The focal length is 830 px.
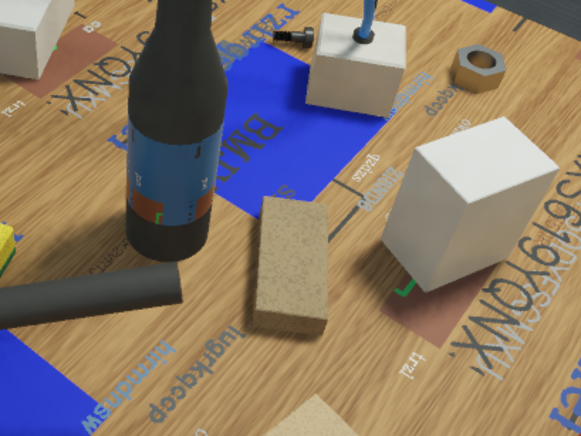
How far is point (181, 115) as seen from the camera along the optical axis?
0.47m

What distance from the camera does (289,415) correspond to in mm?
496

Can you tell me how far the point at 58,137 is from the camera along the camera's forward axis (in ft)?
2.09

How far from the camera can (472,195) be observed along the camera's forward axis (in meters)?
0.53

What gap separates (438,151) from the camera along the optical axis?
1.812 ft
